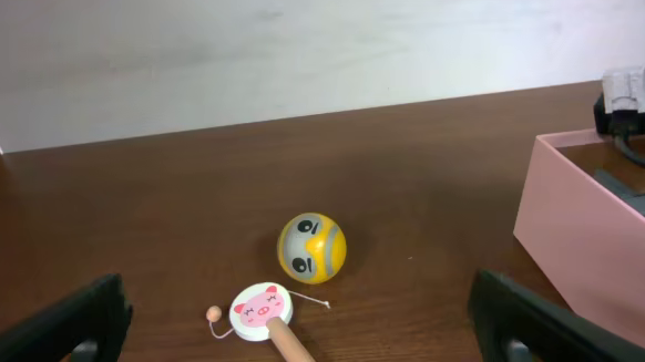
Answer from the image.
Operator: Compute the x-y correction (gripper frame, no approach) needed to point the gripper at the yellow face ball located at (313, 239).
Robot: 8 mm right, 105 mm down
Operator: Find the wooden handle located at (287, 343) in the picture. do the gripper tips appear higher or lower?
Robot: higher
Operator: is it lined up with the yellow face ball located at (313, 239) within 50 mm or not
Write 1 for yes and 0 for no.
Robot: 0
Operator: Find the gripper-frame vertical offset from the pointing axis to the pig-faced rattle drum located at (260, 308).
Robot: 154 mm down
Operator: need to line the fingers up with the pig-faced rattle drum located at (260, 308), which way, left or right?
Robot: left
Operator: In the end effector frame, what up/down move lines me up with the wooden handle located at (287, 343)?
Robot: 153 mm down
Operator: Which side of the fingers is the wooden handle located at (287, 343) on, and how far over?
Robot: 10 mm left
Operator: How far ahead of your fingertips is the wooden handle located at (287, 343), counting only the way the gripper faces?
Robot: roughly 100 mm
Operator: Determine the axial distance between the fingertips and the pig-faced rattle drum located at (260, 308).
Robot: roughly 133 mm
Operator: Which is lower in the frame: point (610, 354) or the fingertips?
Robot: point (610, 354)
